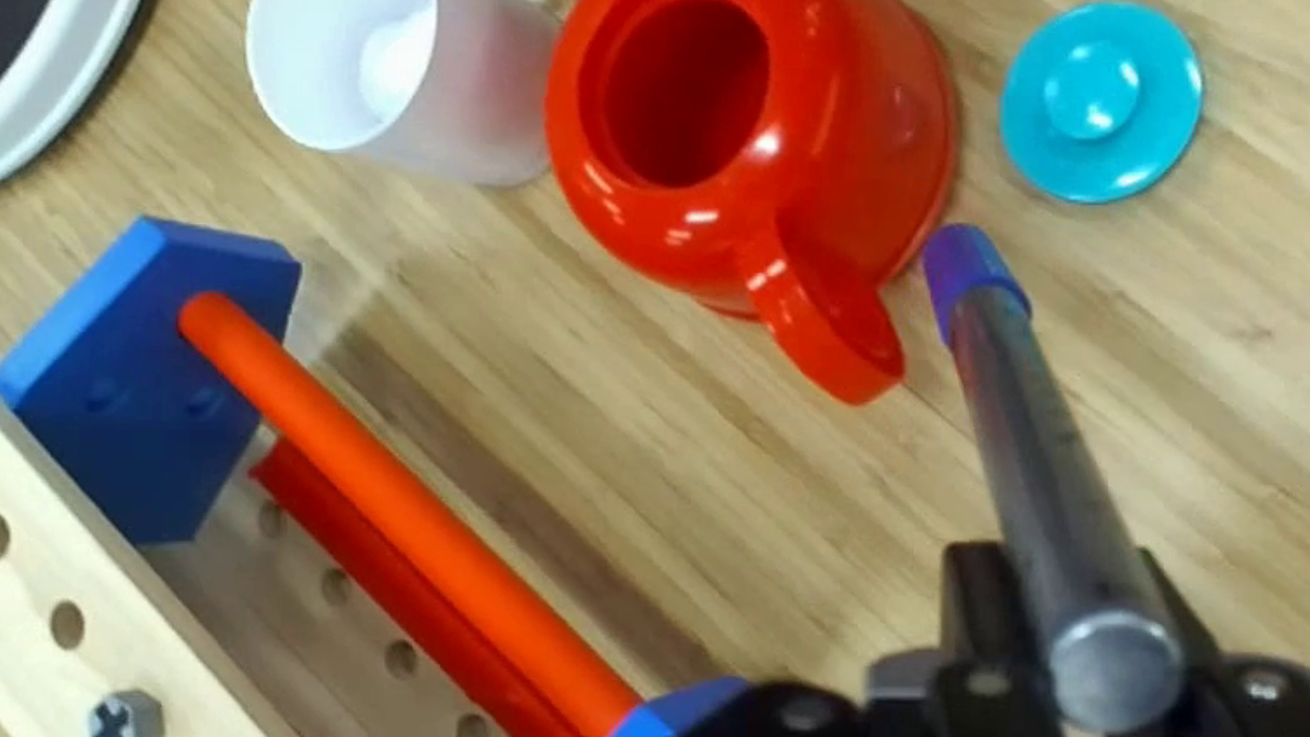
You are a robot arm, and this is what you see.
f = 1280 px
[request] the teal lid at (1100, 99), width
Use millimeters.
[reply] 58 millimeters, roughly.
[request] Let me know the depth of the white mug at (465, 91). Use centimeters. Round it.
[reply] Roughly 38 centimeters.
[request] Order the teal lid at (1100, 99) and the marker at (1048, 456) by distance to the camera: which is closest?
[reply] The marker is in front.
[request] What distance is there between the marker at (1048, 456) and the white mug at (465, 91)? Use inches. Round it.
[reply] I'd say 11 inches.
